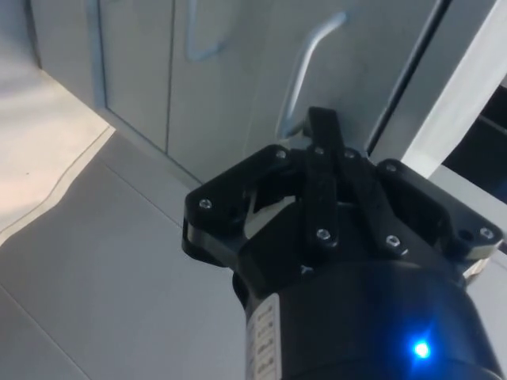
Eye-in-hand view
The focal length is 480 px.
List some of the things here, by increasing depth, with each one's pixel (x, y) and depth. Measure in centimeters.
- gray metal cabinet: [356, 70]; 23.4 cm
- gray metal cabinet: [219, 46]; 29.0 cm
- gray metal cabinet: [135, 35]; 34.3 cm
- gray metal cabinet: [61, 26]; 38.7 cm

